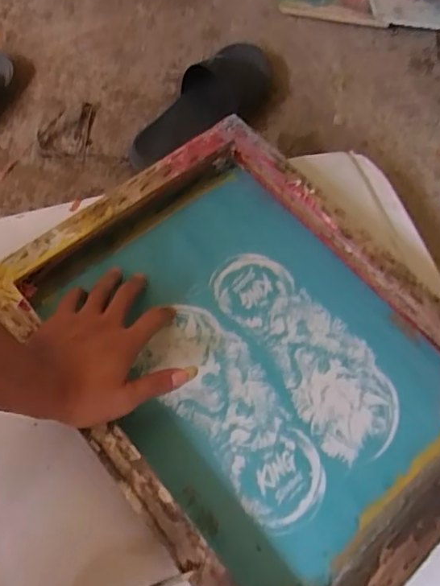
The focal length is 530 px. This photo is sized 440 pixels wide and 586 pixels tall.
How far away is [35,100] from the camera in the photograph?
754 mm

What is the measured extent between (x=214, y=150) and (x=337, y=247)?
18.2 centimetres

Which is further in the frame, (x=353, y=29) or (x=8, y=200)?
(x=353, y=29)

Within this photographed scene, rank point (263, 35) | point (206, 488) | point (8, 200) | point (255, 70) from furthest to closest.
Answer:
point (263, 35) > point (255, 70) > point (8, 200) > point (206, 488)

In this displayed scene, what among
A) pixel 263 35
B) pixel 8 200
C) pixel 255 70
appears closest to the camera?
pixel 8 200

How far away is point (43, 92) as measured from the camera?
75.6 centimetres

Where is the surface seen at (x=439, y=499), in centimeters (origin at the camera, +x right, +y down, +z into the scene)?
(18.8, 17.6, 46.9)

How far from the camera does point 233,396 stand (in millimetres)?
533

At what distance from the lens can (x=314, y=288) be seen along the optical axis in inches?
23.40

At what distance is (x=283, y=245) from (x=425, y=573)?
0.340 meters

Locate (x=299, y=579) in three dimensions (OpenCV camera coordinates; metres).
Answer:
(0.068, 0.244, 0.473)

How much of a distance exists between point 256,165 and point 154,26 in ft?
1.257

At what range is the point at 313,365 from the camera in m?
0.550

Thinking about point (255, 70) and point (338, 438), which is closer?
point (338, 438)

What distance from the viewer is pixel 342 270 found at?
0.586 meters

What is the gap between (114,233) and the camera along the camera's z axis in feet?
1.877

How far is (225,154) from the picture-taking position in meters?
0.622

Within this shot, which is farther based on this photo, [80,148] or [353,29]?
[353,29]

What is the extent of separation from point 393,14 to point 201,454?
0.745 meters

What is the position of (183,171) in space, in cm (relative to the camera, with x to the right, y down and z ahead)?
(-4.2, -14.1, 60.2)

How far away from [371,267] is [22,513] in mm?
412

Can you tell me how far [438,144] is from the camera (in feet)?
2.438
